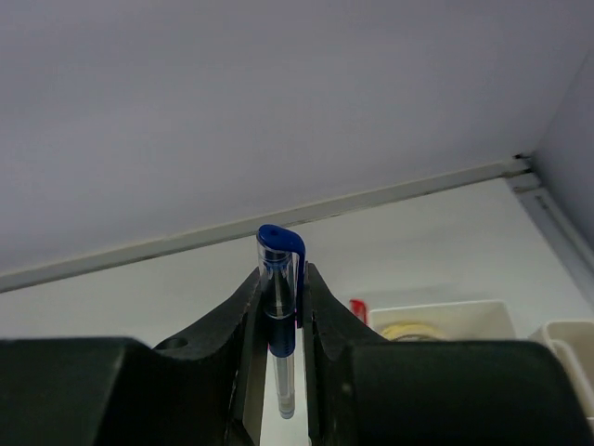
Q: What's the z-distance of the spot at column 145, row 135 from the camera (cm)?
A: 39.9 cm
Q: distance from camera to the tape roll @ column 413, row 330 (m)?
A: 0.342 m
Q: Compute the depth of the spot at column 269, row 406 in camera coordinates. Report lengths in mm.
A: 379 mm
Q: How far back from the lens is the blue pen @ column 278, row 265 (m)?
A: 0.108 m
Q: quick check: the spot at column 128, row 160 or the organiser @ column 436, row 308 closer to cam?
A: The organiser @ column 436, row 308
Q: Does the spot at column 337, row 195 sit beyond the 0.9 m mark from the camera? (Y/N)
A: N
